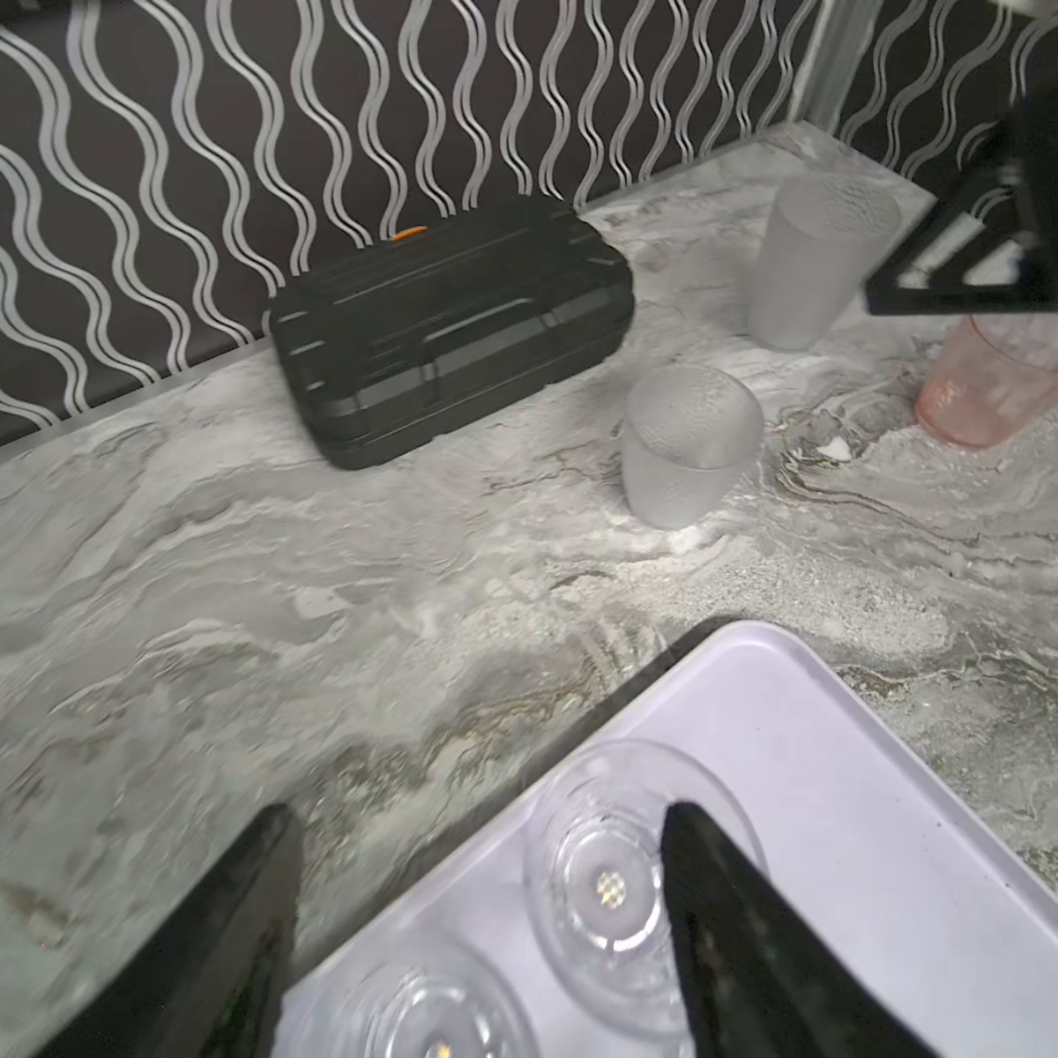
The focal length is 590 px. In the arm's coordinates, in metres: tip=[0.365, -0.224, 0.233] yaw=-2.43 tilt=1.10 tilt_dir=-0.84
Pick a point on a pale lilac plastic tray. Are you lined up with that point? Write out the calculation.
Pale lilac plastic tray: pixel (899, 875)
Where the gripper would land if lowered straight down: (501, 914)
Gap right in the picture ≈ 0.183 m
Gap up in the picture ≈ 0.013 m
Picture right, in the arm's axes = (cos(yaw), sin(yaw)) = (cos(-2.43), sin(-2.43)) = (-0.757, -0.653)
Picture up, in the arm's axes = (-sin(yaw), cos(yaw)) = (0.653, -0.757)
Move = gap right × picture right + gap up × picture up = 0.183 × (-0.757, -0.653) + 0.013 × (0.653, -0.757) = (-0.130, -0.129) m
Target = tip + move = (0.365, -0.224) + (-0.130, -0.129) = (0.235, -0.353) m
Distance to move = √((-0.130)² + (-0.129)²) = 0.183 m
Lined up (within 0.02 m)? 0.183 ≥ 0.02, so no
